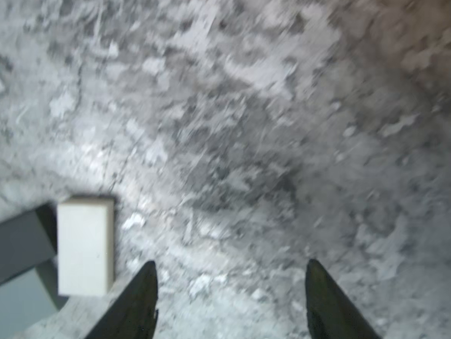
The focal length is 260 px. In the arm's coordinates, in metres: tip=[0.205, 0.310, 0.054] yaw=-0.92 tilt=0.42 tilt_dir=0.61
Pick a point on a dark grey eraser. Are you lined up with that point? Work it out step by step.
Dark grey eraser: at (14, 246)
Where the gripper would land: (233, 229)
Offset right in the picture ~ -0.111 m
Offset up in the picture ~ -0.006 m
Picture right, in the arm's axes = (cos(yaw), sin(yaw)) = (cos(-0.92), sin(-0.92)) = (0.606, -0.796)
Picture up, in the arm's axes = (-sin(yaw), cos(yaw)) = (0.796, 0.606)
Move = offset right * picture right + offset up * picture up = -0.111 * (0.606, -0.796) + (-0.006) * (0.796, 0.606) = (-0.072, 0.085) m
Goal = tip + move = (0.205, 0.310) + (-0.072, 0.085) = (0.133, 0.395) m
Distance to move = sqrt((-0.072)**2 + 0.085**2) = 0.111 m
Lined up (within 0.02 m)? 0.111 >= 0.02, so no
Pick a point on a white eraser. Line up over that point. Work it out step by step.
White eraser: at (85, 217)
Where the gripper would land: (233, 229)
Offset right in the picture ~ -0.075 m
Offset up in the picture ~ 0.008 m
Picture right, in the arm's axes = (cos(yaw), sin(yaw)) = (cos(-0.92), sin(-0.92)) = (0.606, -0.796)
Picture up, in the arm's axes = (-sin(yaw), cos(yaw)) = (0.796, 0.606)
Move = offset right * picture right + offset up * picture up = -0.075 * (0.606, -0.796) + 0.008 * (0.796, 0.606) = (-0.039, 0.065) m
Goal = tip + move = (0.205, 0.310) + (-0.039, 0.065) = (0.166, 0.375) m
Distance to move = sqrt((-0.039)**2 + 0.065**2) = 0.076 m
Lined up already (within 0.02 m)? 0.076 >= 0.02, so no
